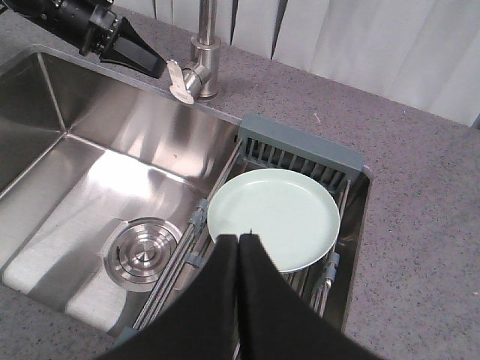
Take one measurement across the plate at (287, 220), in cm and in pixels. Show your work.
Real span ≈ 17.5 cm
Edge pixels: (219, 189), (333, 242)
Span in pixels = √((333 - 219)² + (242 - 189)²) = 126 px
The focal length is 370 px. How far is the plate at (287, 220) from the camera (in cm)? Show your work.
Depth = focal length × real span / span in pixels = 370 × 17.5 / 126 = 51.4 cm
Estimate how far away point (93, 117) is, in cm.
70.3
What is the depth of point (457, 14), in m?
0.536
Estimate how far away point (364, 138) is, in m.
0.588
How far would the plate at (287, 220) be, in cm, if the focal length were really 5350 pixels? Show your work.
Depth = focal length × real span / span in pixels = 5350 × 17.5 / 126 = 743.1 cm
